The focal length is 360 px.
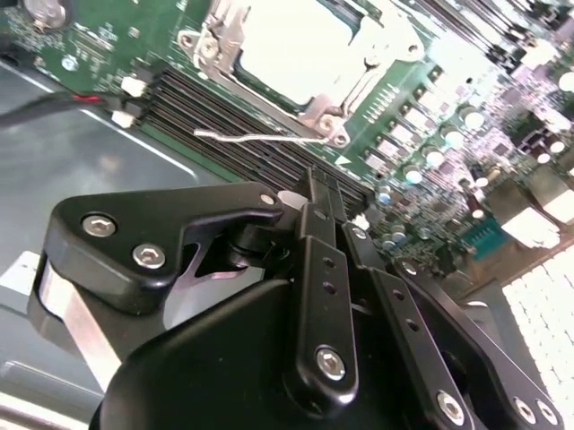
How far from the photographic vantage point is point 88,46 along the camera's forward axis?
185 millimetres

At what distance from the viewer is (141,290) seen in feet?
0.222

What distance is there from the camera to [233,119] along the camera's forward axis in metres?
0.196

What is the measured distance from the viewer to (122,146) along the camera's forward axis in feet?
0.652

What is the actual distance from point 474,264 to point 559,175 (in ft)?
0.228

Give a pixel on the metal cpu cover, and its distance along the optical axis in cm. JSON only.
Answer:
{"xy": [317, 106], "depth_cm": 17.9}

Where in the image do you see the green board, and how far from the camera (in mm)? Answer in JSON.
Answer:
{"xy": [430, 81], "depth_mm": 171}

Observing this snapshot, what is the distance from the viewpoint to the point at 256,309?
0.252 feet

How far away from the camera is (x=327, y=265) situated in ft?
0.312

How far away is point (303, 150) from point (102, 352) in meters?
0.155

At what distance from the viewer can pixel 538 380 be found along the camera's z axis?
15.6 cm

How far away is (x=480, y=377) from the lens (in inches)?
3.45

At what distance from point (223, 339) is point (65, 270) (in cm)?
3.5

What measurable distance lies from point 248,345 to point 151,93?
0.519ft

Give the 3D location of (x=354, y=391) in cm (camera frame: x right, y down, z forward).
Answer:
(1.2, 3.1, 6.2)

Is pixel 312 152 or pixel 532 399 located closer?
pixel 532 399

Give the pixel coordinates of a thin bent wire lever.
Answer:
(260,138)

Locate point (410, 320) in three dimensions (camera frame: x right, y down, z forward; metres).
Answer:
(0.030, 0.026, 0.086)

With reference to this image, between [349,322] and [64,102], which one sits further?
[64,102]

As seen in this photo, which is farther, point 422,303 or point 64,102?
point 64,102
